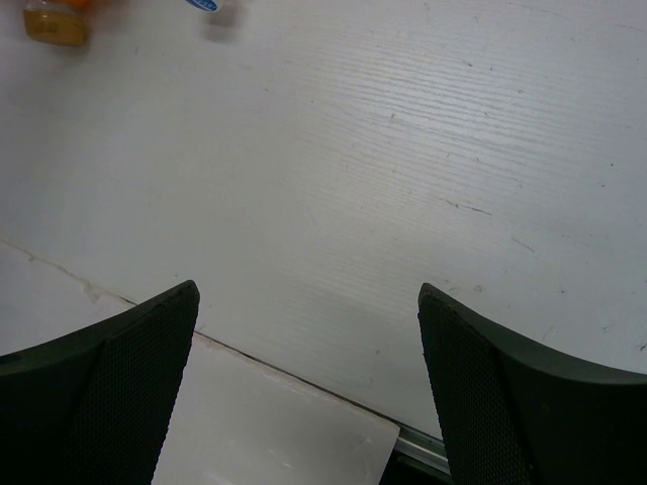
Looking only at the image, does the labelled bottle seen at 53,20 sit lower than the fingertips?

No

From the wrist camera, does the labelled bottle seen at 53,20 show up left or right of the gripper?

Left

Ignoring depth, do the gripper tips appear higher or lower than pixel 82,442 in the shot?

Higher

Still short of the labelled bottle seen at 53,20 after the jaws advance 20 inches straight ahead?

No

